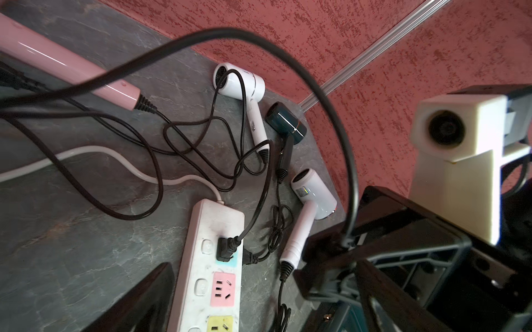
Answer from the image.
Question: Turn the photo upside down with a half-turn. Is the smooth pink plastic blow dryer then to the left or right of the power strip?
Answer: Right.

Question: Taking image rows numbered from the bottom, is the row of the power strip minus the row of the smooth pink plastic blow dryer positive or negative?
Answer: Negative.

Question: Would a small rightward step of the gripper, as seen by the wrist camera, shrink its side-to-side gap to the power strip?
Answer: No.

Question: If this photo were flipped horizontally, would the smooth pink plastic blow dryer appear on the right or left side of the gripper?
Answer: Right.

